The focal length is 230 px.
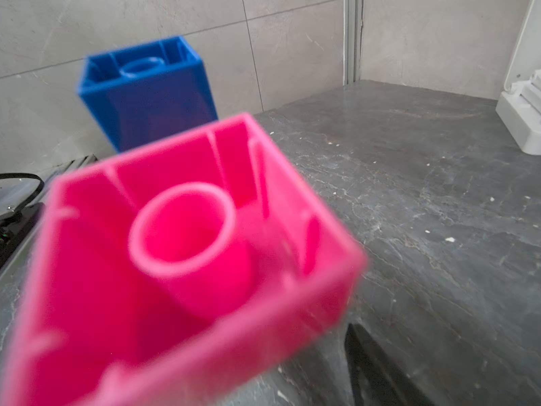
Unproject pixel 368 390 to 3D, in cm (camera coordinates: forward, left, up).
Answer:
(7.7, -3.4, -6.0)

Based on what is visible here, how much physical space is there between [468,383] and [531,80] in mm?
377

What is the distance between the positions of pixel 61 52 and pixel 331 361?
655 millimetres

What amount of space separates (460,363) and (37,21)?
2.368ft

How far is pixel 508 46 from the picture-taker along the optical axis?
34.1cm

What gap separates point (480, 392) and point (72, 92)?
0.713 meters

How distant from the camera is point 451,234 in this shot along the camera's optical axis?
18.2 centimetres

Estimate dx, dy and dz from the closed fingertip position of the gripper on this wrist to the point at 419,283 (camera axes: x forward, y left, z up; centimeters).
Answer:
(6.3, -10.3, -0.3)

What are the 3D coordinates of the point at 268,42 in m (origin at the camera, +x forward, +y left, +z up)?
(0.577, 0.004, 0.377)

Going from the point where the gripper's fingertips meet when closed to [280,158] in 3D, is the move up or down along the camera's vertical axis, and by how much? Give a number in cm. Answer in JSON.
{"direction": "up", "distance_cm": 6.2}

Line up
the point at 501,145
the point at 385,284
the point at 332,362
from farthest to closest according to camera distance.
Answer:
1. the point at 501,145
2. the point at 385,284
3. the point at 332,362

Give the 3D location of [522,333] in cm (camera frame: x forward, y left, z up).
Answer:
(12.4, -14.3, -6.9)

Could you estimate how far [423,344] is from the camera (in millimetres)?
130

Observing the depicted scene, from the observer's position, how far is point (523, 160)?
23.2 cm

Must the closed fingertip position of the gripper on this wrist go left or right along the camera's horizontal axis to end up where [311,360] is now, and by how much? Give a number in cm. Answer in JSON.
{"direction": "right", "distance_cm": 2.1}

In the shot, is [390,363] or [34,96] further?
[34,96]

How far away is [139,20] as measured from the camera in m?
0.472

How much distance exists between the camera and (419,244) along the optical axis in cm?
18.2

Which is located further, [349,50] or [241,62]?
[349,50]

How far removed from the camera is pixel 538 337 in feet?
0.398

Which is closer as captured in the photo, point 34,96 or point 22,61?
point 22,61

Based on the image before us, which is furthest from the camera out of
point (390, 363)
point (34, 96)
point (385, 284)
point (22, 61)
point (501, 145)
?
point (34, 96)

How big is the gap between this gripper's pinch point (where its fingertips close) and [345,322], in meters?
0.074

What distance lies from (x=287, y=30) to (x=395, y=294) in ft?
2.074

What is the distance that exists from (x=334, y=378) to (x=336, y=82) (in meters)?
0.721

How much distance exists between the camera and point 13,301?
0.230 m

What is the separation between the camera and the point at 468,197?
0.209 metres
